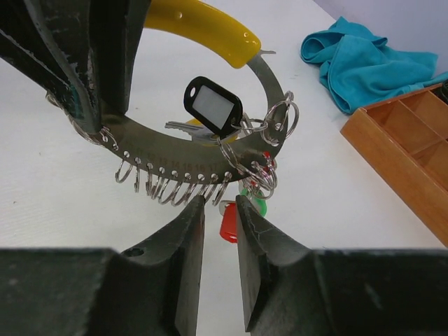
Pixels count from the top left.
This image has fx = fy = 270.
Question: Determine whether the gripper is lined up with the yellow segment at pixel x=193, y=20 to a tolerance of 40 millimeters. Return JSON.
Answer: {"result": false}

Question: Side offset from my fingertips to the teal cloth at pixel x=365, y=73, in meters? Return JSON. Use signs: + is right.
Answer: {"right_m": 0.234}

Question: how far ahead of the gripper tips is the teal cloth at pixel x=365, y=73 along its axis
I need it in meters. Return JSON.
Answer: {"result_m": 0.318}

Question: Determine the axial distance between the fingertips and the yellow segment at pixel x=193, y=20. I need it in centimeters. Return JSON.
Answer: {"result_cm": 5.0}

